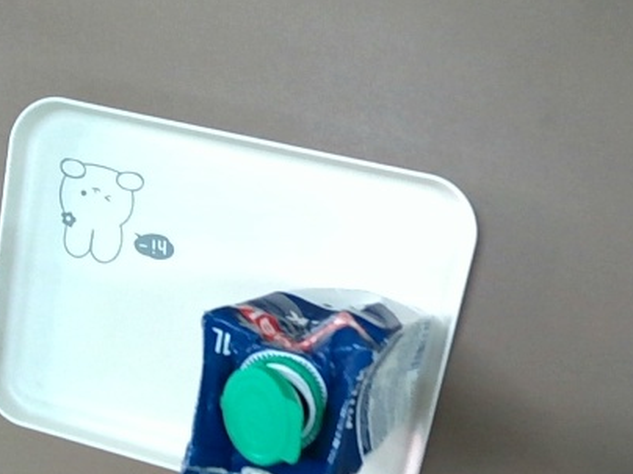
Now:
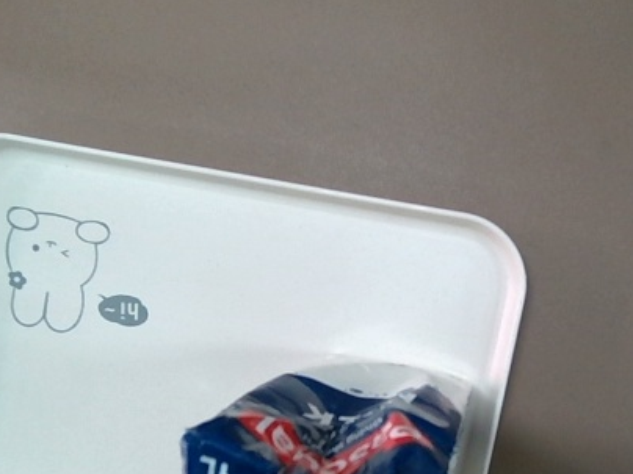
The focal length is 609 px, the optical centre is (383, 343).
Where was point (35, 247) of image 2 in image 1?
[83, 193]
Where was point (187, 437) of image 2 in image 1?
[205, 316]
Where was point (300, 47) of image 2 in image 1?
[300, 31]
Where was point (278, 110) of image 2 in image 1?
[281, 84]
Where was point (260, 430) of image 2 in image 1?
[252, 318]
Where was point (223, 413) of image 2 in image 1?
[228, 305]
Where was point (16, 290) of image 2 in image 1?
[68, 227]
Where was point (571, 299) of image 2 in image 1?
[514, 248]
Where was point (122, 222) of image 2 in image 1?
[154, 174]
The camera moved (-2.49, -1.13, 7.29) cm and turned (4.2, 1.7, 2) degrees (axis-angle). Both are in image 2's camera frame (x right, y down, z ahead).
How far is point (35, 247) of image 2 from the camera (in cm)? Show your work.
In image 1: (83, 193)
Lens distortion: small
Corrected for the turn = (83, 193) rotated by (-4.2, -1.7, -2) degrees = (61, 248)
Shift in x = 61 - 35 = 26 px
Pixels from centre = 61 - 383 = -322 px
Depth = (focal length · move right - pixels from centre · move ahead) / shift = (609 · (-2.49) - (-322) · 7.29) / 26 = (-1516.41 - (-2347.38)) / 26 = 830.97 / 26 = 32.0 cm
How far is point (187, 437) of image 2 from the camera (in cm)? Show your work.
In image 1: (205, 316)
Lens distortion: small
Corrected for the turn = (205, 316) rotated by (-4.2, -1.7, -2) degrees = (185, 367)
Shift in y = 367 - 437 = -70 px
Pixels from centre = 367 - 343 = 24 px
Depth = (focal length · move down - pixels from centre · move ahead) / shift = (609 · (-1.13) - 24 · 7.29) / (-70) = (-688.17 - 174.96) / (-70) = -863.13 / (-70) = 12.3 cm
